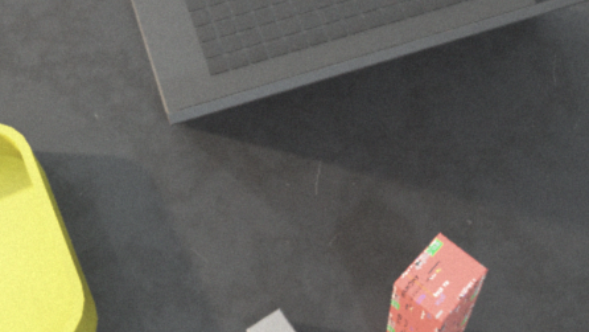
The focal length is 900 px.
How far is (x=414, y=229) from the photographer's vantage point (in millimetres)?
749

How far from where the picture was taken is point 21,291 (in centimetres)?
73.4

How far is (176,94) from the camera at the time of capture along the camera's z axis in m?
0.808

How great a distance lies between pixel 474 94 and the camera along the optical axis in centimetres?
81.0

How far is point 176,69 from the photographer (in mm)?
821
